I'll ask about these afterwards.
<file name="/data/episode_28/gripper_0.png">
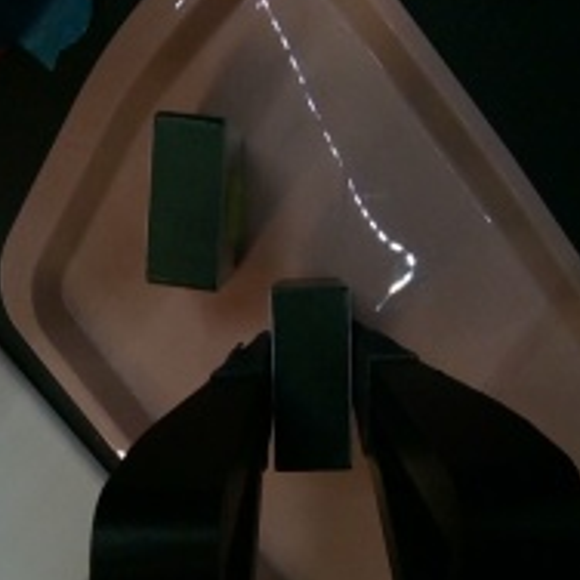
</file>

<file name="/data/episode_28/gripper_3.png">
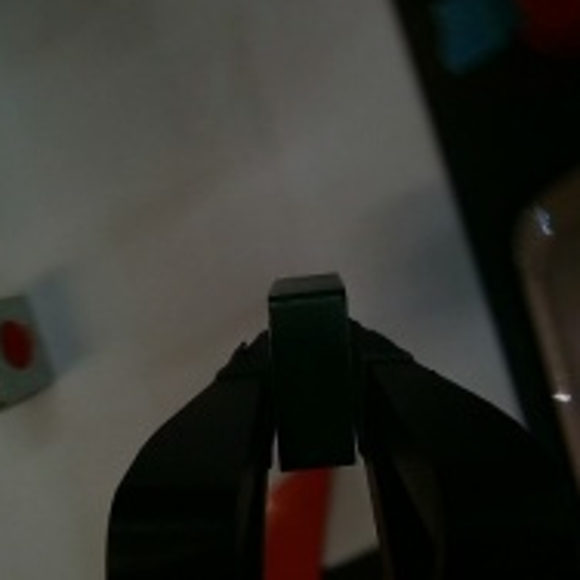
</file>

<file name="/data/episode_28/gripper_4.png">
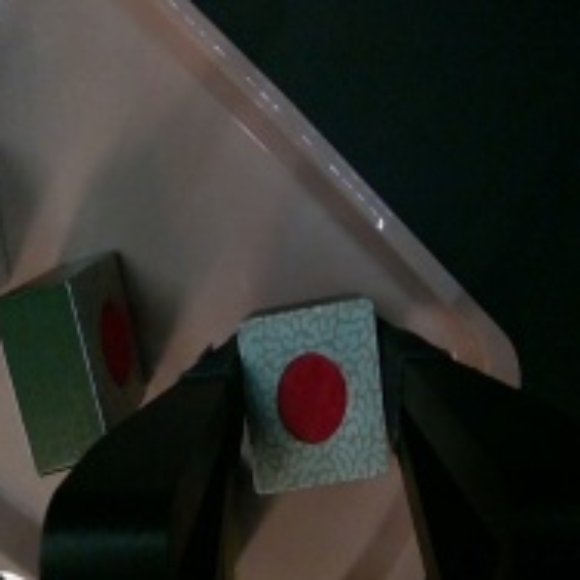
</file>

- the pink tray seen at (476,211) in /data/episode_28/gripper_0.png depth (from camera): 6.6 inches
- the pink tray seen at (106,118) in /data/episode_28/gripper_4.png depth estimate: 5.8 inches
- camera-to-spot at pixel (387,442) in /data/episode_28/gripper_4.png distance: 5.0 inches
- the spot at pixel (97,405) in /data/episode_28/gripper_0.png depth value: 6.7 inches
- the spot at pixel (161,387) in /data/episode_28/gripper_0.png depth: 7.0 inches
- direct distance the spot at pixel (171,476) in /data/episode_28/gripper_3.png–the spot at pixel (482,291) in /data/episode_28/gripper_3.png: 6.4 inches
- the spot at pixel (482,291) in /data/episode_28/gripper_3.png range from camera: 8.0 inches
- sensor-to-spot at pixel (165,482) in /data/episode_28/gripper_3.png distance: 3.0 inches
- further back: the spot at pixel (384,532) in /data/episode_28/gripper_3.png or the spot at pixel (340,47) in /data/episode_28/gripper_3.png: the spot at pixel (340,47) in /data/episode_28/gripper_3.png
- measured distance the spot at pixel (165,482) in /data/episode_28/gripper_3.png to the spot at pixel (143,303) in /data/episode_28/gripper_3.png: 6.4 inches
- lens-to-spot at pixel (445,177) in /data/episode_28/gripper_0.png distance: 6.5 inches
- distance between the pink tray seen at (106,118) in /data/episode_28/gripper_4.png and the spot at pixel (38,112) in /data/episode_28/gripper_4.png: 0.8 inches
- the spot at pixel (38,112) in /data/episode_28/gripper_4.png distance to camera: 5.7 inches
